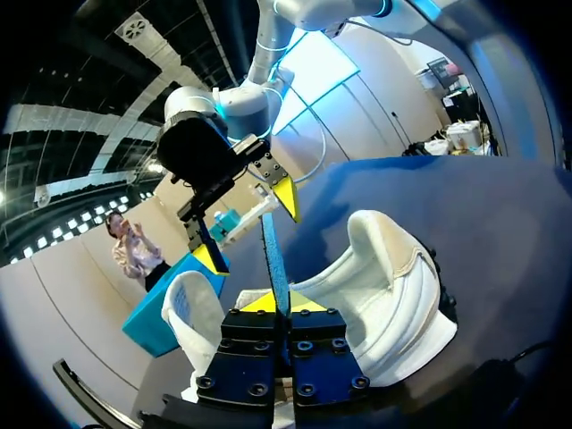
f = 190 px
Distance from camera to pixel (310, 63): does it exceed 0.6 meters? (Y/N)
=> Y
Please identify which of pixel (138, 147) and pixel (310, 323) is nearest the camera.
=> Pixel (310, 323)
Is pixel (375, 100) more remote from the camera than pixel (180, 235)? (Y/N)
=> N
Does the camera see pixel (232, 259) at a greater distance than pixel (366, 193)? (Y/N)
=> Y
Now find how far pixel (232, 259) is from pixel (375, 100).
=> About 2.368 meters
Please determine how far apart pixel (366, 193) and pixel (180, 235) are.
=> About 2.697 meters
